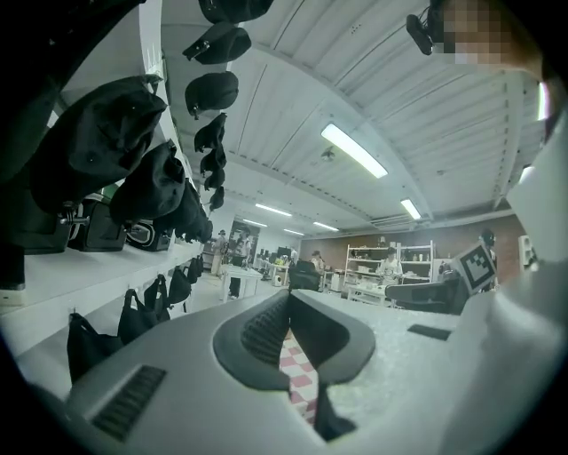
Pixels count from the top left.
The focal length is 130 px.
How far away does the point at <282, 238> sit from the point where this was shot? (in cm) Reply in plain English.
From the look of it, the point at <282, 238> is 483 centimetres from the camera.
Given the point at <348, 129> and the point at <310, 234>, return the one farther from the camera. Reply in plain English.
In terms of distance to the camera, between the point at <348, 129> and the point at <310, 234> the larger belongs to the point at <310, 234>.
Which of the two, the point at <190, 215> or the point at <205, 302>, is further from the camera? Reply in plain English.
Depth comparison of the point at <190, 215> and the point at <205, 302>: the farther is the point at <205, 302>.
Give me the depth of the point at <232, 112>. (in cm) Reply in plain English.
Looking through the camera, the point at <232, 112> is about 149 centimetres away.
